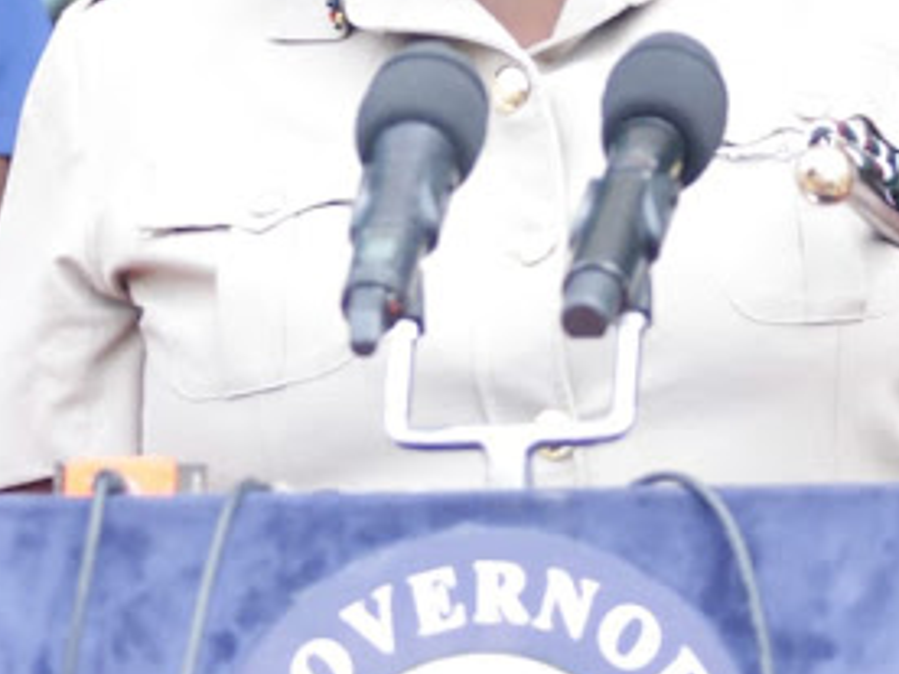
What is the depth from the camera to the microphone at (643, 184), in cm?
499.2
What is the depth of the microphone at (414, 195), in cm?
498.0
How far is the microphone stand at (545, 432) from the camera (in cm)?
503.9
